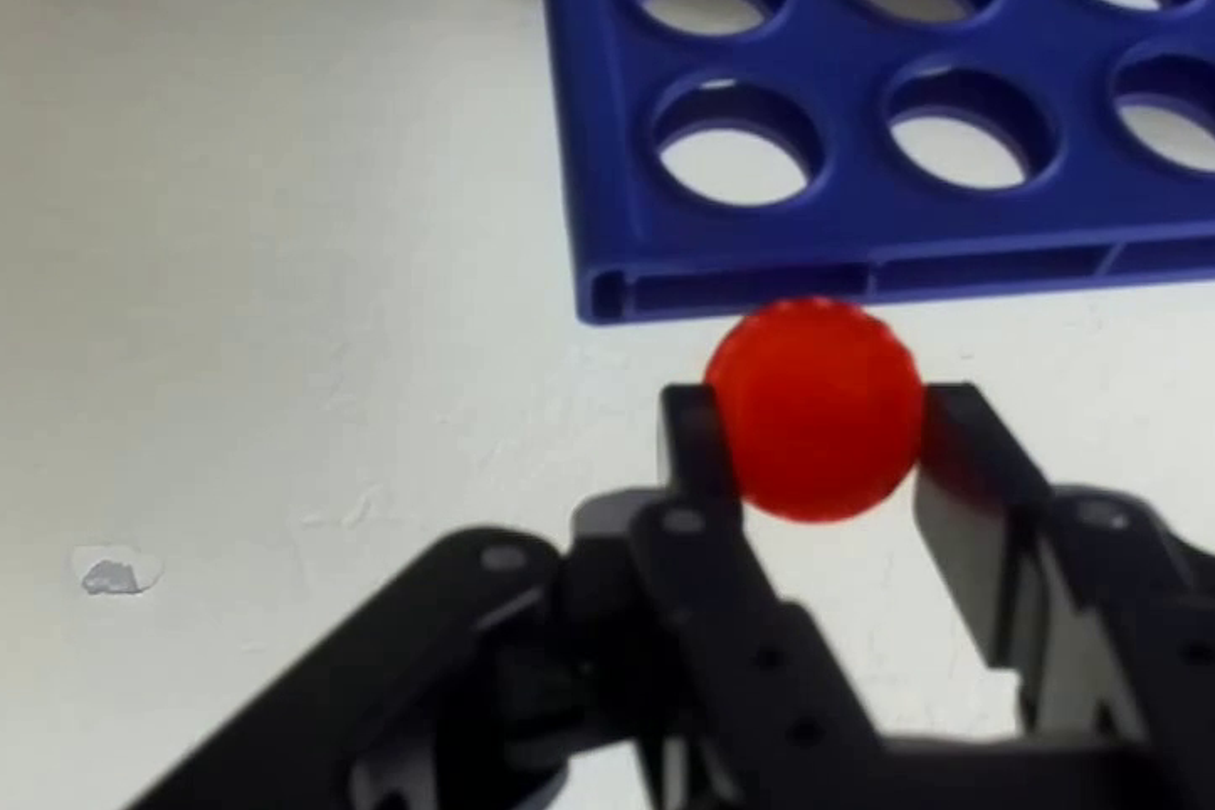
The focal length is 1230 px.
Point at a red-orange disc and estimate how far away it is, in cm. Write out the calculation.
Pixel: (810, 375)
Edges: (789, 301), (854, 515)
Span in pixels = √((854 − 789)² + (515 − 301)²) = 224 px
Physical span ≈ 3.0 cm
Distance = focal length × physical span / span in pixels = 1230 × 3.0 / 224 = 16.5 cm
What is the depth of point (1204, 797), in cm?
8.0
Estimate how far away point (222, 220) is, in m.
0.36
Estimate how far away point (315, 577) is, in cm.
32.5
